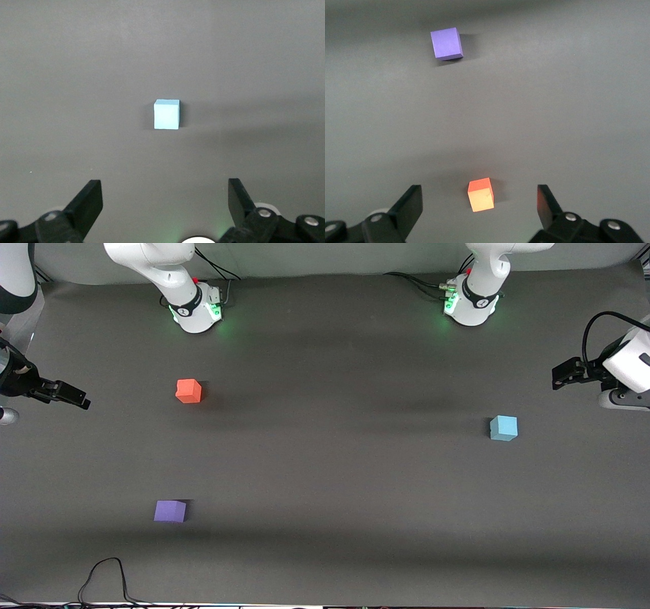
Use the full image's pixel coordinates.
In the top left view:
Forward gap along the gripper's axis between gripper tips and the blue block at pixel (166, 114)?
Approx. 357 millimetres.
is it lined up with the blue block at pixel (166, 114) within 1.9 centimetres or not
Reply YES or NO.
NO.
